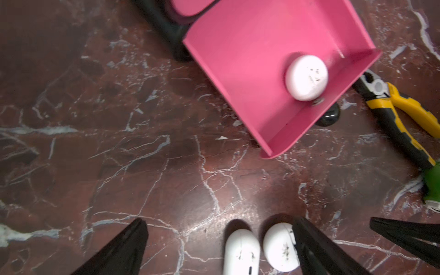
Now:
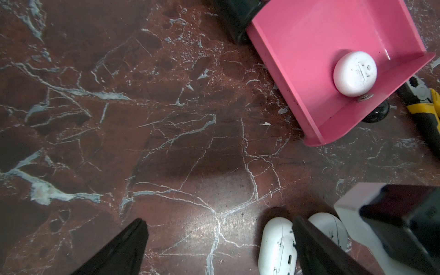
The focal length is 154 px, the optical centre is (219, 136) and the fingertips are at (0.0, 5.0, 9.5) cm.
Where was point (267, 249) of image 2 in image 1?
[228, 262]
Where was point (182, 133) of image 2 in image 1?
[135, 158]
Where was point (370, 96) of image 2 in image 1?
[321, 100]
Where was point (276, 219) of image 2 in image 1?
[237, 232]
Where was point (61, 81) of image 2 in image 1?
[2, 121]
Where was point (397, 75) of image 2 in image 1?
[346, 76]
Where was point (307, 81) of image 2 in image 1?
[258, 91]
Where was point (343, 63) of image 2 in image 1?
[293, 68]
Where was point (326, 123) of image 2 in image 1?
[281, 132]
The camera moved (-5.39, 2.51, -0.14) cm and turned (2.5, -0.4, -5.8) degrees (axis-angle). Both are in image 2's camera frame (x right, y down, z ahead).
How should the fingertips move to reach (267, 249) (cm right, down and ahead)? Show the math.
In image 1: (228, 262)
Lens distortion: small
Corrected for the turn = (228, 262) rotated by (-2.5, 0.4, 5.8) degrees = (216, 274)
Parallax in x = 216 − 267 = -51 px
Pixels from centre = 216 − 219 = -3 px
Depth = (focal length × move right − pixels from centre × move ahead) ÷ parallax = (154 × (-5.39) − (-3) × (-0.14)) ÷ (-51) = (-830.06 − 0.42) ÷ (-51) = -830.48 ÷ (-51) = 16.3 cm
Right of the camera ≈ 5.0 cm
Down from the camera ≈ 11.1 cm
From the fingertips = (right, down, depth) − fingertips = (5.0, 11.1, 16.3) − (0.0, 5.0, 9.5) = (5.0, 6.1, 6.8) cm
Between the fingers? no
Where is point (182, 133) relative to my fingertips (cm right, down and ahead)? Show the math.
In image 1: (135, 158)
Lens distortion: small
Corrected for the turn = (135, 158) rotated by (-2.5, 0.4, 5.8) degrees = (134, 156)
Parallax in x = 134 − 182 = -48 px
Pixels from centre = 134 − 219 = -85 px
Depth = (focal length × move right − pixels from centre × move ahead) ÷ parallax = (154 × (-5.39) − (-85) × (-0.14)) ÷ (-48) = (-830.06 − 11.9) ÷ (-48) = -841.96 ÷ (-48) = 17.5 cm
Right of the camera = (x − centre x) × depth ÷ focal length = (182 − 219) × 17.5 ÷ 154 = -4.2 cm
Down from the camera = (y − centre y) × depth ÷ focal length = (133 − 136) × 17.5 ÷ 154 = -0.3 cm
From the fingertips = (right, down, depth) − fingertips = (-4.2, -0.3, 17.5) − (0.0, 5.0, 9.5) = (-4.2, -5.3, 8.0) cm
Between the fingers? no
